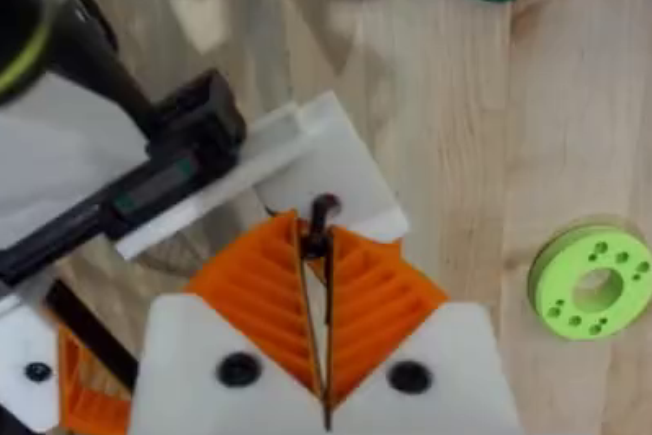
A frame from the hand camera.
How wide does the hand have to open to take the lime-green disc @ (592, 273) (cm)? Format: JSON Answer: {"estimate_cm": 8.6}
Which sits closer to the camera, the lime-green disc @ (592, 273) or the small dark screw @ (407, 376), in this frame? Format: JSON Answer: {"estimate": "small dark screw"}
